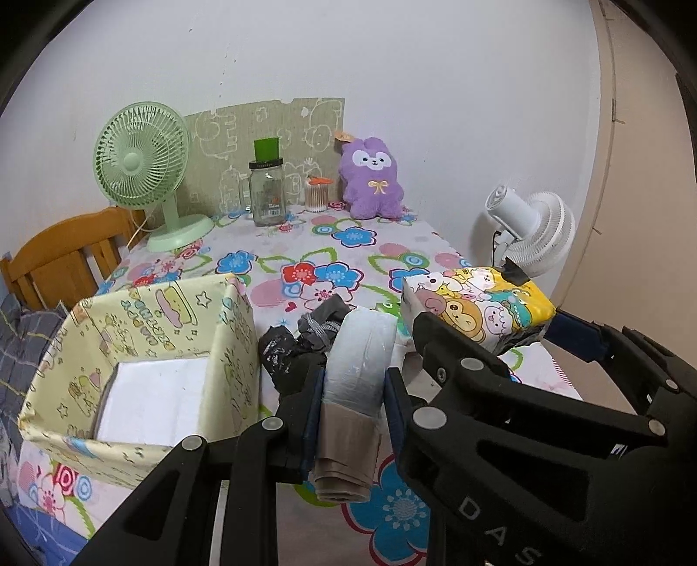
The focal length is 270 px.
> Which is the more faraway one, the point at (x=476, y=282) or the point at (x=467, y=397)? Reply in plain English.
As for the point at (x=476, y=282) and the point at (x=467, y=397), the farther away is the point at (x=476, y=282).
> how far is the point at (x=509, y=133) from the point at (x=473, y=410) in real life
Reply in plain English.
A straight line from the point at (x=473, y=410) to the point at (x=509, y=133) would be 0.923m long.
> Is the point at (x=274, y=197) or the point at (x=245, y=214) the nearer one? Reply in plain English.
Of the point at (x=274, y=197) and the point at (x=245, y=214), nearest the camera position is the point at (x=274, y=197).
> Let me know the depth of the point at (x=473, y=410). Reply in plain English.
The point at (x=473, y=410) is at a depth of 0.064m.
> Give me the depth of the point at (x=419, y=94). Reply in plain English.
The point at (x=419, y=94) sits 0.524m from the camera.
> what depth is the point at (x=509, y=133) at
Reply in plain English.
Looking through the camera, the point at (x=509, y=133) is about 0.614m away.
